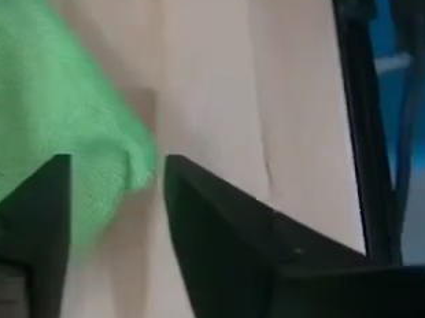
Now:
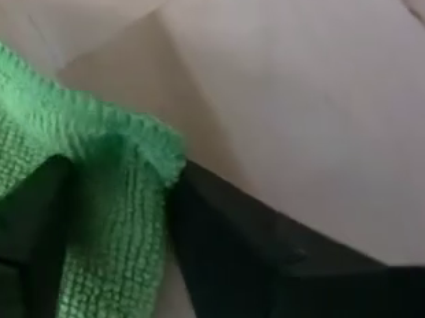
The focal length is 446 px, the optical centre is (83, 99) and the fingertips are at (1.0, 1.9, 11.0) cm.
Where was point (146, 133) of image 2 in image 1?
[138, 141]
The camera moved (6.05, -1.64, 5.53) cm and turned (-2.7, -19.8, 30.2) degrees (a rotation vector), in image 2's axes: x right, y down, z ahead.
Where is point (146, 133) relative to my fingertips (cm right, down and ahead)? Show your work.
Same point in image 1: (138, 141)
Lens distortion: small
Corrected for the turn = (138, 141) rotated by (2.7, 19.8, -30.2) degrees = (311, 44)
Disparity in x = 311 − 146 = 165 px
Pixels from centre = 311 − 83 = 228 px
Depth = (focal length × move right − pixels from centre × move ahead) ÷ disparity = (446 × 6.05 − 228 × 5.53) ÷ 165 = (2698.3 − 1260.84) ÷ 165 = 1437.46 ÷ 165 = 8.7 cm
Right of the camera = (x − centre x) × depth ÷ focal length = (146 − 83) × 8.7 ÷ 446 = 1.2 cm
Down from the camera = (y − centre y) × depth ÷ focal length = (133 − 99) × 8.7 ÷ 446 = 0.7 cm
From the fingertips = (right, down, depth) − fingertips = (1.2, 0.7, 8.7) − (1.0, 1.9, 11.0) = (0.2, -1.2, -2.3) cm
Is that point where the fingertips would close? no
